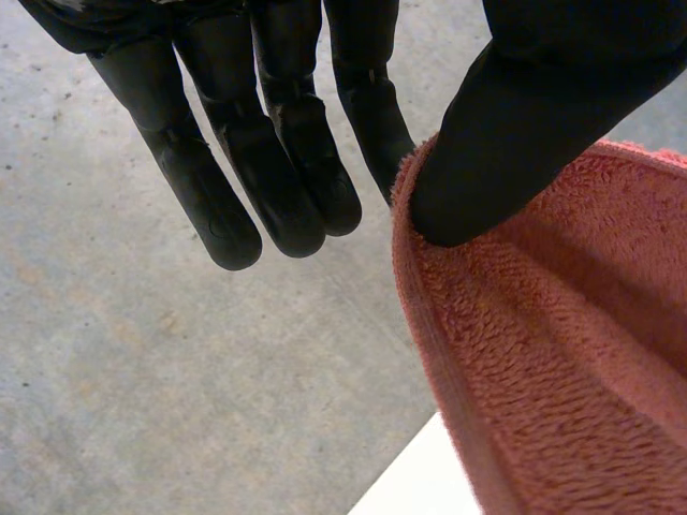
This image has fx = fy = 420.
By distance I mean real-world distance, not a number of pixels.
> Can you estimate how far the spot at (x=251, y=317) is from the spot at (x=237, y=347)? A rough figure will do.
5cm
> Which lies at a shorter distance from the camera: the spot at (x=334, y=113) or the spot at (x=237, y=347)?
the spot at (x=237, y=347)
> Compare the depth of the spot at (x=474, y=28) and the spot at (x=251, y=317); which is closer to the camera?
the spot at (x=251, y=317)
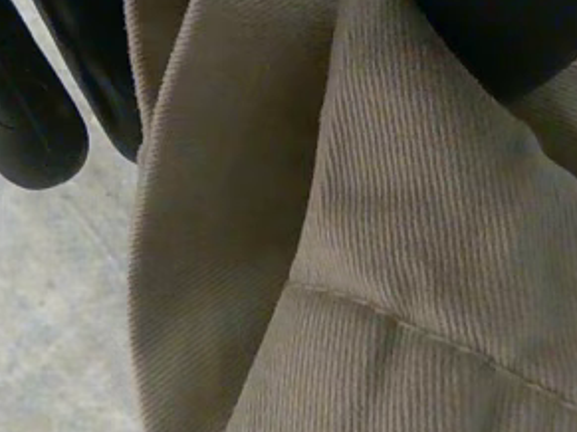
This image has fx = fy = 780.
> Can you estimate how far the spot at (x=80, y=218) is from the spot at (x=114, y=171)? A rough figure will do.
5cm
